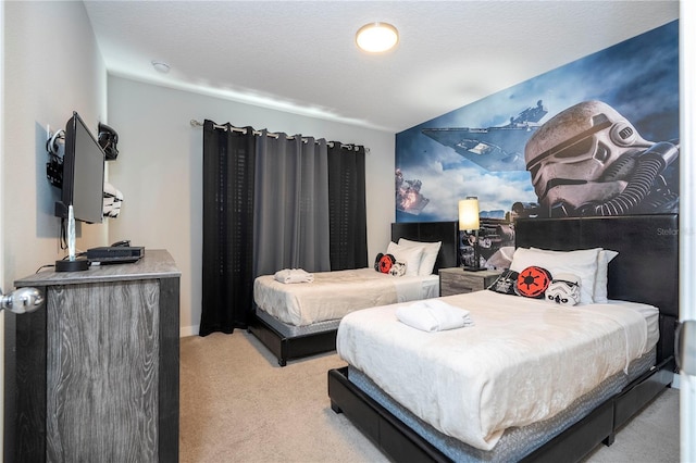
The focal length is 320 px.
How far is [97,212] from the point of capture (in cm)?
196

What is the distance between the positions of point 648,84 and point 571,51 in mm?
632

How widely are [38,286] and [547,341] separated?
2.06m

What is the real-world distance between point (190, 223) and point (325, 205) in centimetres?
163

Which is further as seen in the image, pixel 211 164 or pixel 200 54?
pixel 211 164

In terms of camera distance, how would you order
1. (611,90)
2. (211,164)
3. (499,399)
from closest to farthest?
(499,399), (611,90), (211,164)

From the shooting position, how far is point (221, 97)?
3.76 m

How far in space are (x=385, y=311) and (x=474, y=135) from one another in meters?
2.73

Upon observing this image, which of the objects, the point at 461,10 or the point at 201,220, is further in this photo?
the point at 201,220

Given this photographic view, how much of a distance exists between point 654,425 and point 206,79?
14.6 feet

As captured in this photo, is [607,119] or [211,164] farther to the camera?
[211,164]

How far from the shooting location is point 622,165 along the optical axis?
104 inches

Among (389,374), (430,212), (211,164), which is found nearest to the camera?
(389,374)

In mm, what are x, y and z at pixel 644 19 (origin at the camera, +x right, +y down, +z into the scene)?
(2136, -1532, 2334)

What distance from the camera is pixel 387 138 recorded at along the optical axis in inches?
198

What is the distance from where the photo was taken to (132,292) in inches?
47.2

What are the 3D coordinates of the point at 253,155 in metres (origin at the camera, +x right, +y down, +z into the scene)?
(-1.12, -0.90, 3.84)

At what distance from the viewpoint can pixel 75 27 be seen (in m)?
2.03

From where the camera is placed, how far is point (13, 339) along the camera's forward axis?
1117 mm

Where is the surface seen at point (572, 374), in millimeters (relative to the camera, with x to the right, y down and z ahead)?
(1058, 674, 1526)

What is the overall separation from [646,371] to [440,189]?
268cm

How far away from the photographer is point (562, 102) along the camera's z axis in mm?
3004

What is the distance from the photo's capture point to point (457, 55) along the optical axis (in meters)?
2.81
